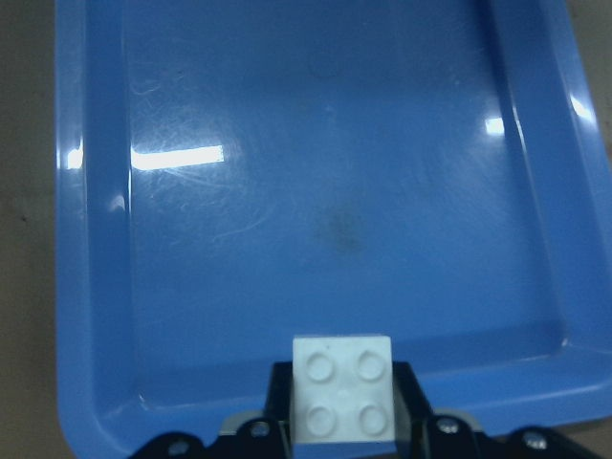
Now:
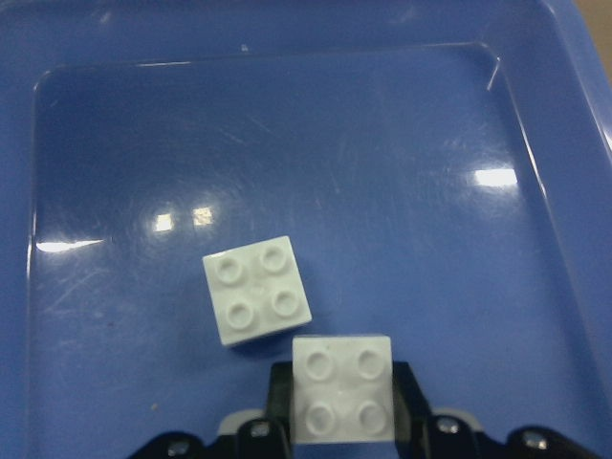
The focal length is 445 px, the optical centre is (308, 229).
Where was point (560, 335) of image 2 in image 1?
[491, 103]
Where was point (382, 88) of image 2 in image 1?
out of view
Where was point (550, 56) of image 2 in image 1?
out of view
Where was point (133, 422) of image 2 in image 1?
[195, 131]
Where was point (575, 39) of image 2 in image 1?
out of view
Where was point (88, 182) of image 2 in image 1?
out of view
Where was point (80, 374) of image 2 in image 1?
[159, 101]
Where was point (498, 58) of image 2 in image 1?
out of view
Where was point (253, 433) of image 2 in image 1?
on the gripper
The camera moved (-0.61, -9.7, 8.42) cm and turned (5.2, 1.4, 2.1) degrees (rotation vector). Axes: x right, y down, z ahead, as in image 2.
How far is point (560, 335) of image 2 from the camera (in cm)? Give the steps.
Same point in image 1: (491, 103)
Lens distortion: small
Corrected for the turn = (491, 103) rotated by (-5.2, -1.4, -2.1) degrees = (471, 140)
Shift in y = 140 − 335 = -195 px
Pixels from centre = 140 − 229 = -89 px
Depth = (focal length × move down − pixels from centre × move ahead) / shift = (445 × (-9.7) − (-89) × 8.42) / (-195) = (-4316.5 − (-749.38)) / (-195) = -3567.12 / (-195) = 18.3 cm
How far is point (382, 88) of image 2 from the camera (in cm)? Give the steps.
Same point in image 1: out of view, so can't triangulate
Depth ≈ 21.0 cm
